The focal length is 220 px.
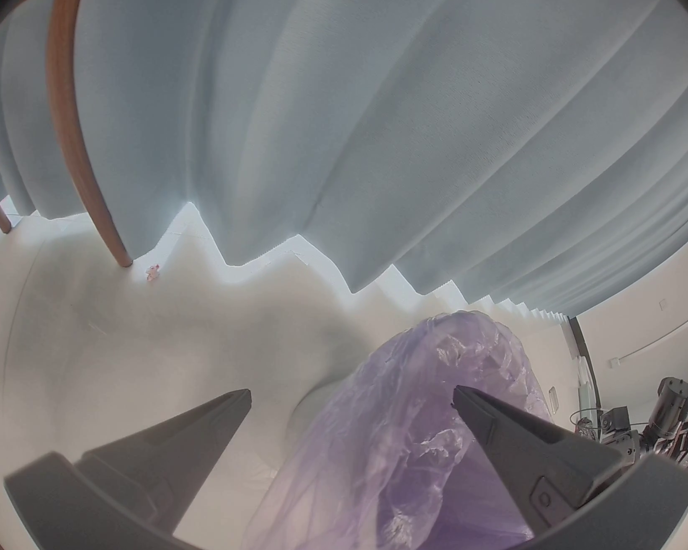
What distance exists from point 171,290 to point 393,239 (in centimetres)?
33.5

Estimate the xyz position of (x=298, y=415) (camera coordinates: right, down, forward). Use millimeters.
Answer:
(-66, 199, 271)

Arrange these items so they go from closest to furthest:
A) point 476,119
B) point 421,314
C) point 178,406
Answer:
point 476,119 < point 178,406 < point 421,314

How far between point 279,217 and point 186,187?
0.176 meters

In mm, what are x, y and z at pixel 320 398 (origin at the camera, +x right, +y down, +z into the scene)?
(-36, 188, 301)

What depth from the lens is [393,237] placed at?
0.296 metres

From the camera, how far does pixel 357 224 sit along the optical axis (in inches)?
12.60

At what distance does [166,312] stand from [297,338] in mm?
203

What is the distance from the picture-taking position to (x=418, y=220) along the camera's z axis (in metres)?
0.263

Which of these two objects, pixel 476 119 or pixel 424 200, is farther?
pixel 424 200

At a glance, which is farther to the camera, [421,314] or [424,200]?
[421,314]

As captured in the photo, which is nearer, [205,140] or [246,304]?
[205,140]

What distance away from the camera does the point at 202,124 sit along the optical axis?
0.697ft

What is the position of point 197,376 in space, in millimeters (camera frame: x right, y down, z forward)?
(-195, 133, 237)

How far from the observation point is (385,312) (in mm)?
455

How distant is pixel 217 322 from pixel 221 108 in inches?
10.69

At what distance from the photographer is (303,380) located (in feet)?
0.993

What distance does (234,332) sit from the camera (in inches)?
11.50

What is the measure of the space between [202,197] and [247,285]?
6.23 inches

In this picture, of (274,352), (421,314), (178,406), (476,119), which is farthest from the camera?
(421,314)

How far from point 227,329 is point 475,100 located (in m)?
0.404

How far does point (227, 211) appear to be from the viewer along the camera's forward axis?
9.62 inches

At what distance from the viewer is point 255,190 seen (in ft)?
0.711
